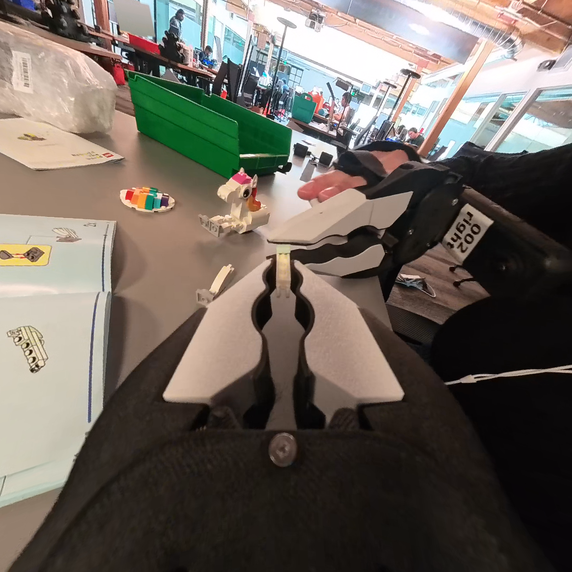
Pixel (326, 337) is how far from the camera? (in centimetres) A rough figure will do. around 8 cm
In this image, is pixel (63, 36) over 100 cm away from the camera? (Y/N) Y
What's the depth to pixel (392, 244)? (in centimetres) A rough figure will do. around 20 cm
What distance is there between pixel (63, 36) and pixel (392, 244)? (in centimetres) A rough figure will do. around 367 cm
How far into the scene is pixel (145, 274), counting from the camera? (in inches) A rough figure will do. around 9 in
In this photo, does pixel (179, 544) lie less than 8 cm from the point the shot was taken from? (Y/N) Y
